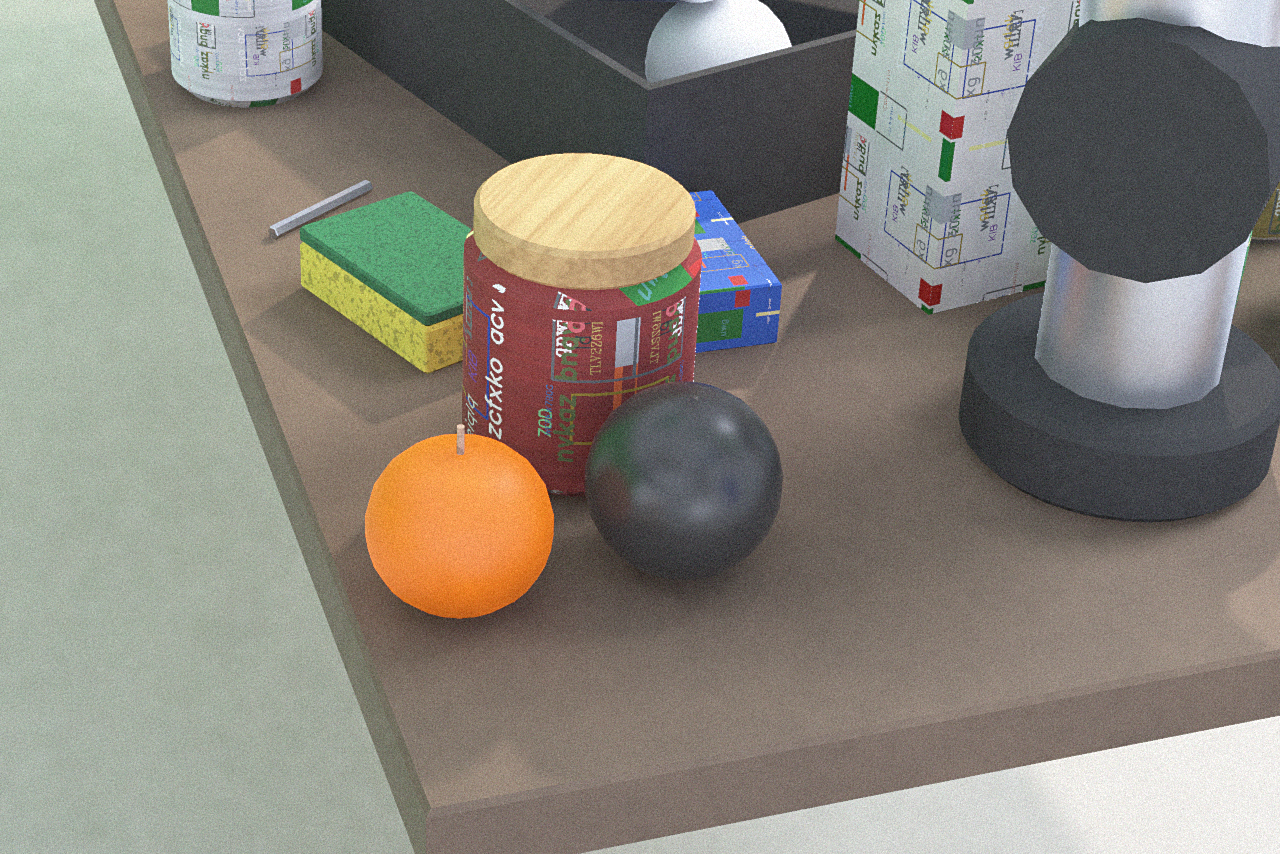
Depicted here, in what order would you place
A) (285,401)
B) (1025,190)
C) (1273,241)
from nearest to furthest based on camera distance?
(1025,190), (285,401), (1273,241)

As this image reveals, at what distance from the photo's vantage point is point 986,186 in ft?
3.17

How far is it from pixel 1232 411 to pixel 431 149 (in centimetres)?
39.6

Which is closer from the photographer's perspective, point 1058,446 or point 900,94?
point 1058,446

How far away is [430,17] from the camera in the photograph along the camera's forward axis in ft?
3.63

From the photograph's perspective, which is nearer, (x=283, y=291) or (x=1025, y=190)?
(x=1025, y=190)

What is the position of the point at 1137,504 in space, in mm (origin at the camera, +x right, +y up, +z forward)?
(176, -27, 861)

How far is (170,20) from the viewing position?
111.2 cm

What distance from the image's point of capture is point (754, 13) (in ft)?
3.52

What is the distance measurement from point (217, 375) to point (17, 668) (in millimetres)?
442

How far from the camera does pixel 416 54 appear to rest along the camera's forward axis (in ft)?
3.69

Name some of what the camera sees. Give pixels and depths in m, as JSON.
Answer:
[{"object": "ball", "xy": [683, 480], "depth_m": 0.784}, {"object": "jar", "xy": [574, 303], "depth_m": 0.818}]

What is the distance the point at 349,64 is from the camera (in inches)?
45.84

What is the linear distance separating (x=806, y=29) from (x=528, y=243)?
443mm

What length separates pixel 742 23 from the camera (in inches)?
42.05

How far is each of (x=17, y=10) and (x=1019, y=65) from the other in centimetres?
215.5

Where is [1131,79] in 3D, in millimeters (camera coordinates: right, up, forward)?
(160, 113, 791)

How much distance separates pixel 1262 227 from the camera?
104.6 cm
